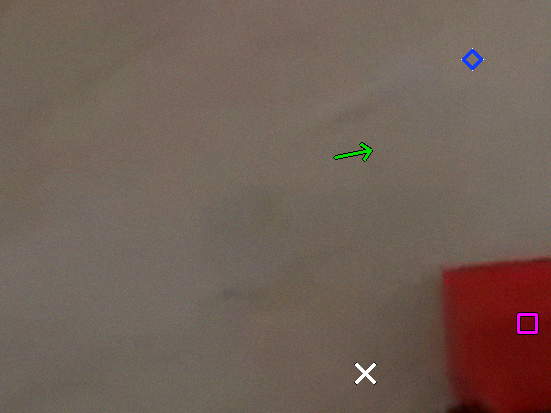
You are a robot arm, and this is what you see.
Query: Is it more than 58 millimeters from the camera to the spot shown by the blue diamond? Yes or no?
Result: Yes.
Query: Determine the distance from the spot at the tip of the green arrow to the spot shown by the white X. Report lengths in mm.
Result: 26
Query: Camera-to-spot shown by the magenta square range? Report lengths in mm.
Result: 95
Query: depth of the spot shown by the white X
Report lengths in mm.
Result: 105
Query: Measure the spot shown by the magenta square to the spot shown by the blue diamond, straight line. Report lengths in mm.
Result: 32
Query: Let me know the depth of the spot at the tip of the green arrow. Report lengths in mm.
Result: 105
